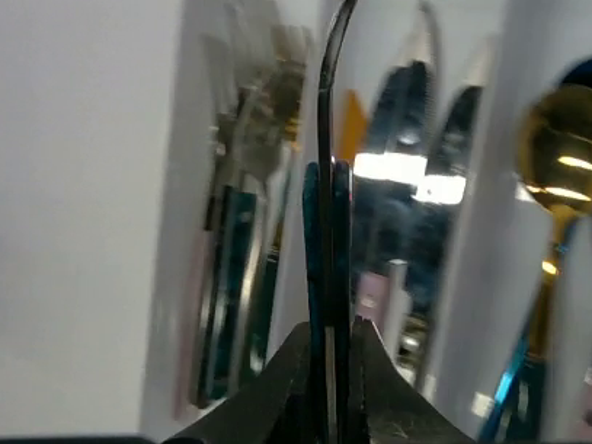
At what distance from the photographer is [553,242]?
8.24 inches

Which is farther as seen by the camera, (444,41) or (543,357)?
(444,41)

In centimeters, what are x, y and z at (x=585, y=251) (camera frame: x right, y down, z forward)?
(10.8, 1.1, 20.4)

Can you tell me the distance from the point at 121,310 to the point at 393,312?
7.79 inches

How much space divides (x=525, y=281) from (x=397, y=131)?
0.276 ft

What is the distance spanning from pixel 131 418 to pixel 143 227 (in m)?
0.122

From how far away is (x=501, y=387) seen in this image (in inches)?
8.75

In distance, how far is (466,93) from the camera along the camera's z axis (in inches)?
9.13

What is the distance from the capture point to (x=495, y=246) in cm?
22.5

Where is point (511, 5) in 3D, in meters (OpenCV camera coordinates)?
(0.082, -0.083, 0.216)

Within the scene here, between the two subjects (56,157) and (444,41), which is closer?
(444,41)

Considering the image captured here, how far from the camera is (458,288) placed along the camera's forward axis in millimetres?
235

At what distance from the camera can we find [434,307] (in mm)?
241

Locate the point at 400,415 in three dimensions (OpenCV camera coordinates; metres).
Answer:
(0.015, 0.028, 0.081)

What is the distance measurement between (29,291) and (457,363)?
332 millimetres

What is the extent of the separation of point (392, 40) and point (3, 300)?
1.202 feet

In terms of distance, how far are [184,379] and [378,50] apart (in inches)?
7.91

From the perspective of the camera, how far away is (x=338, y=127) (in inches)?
10.57

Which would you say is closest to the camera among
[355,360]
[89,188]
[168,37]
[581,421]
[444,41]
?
[355,360]

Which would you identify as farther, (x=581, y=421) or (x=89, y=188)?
(x=89, y=188)

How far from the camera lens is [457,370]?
9.30 inches

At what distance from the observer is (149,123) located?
35.7cm

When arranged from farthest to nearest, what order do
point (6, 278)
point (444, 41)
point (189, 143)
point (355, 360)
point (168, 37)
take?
1. point (6, 278)
2. point (168, 37)
3. point (189, 143)
4. point (444, 41)
5. point (355, 360)
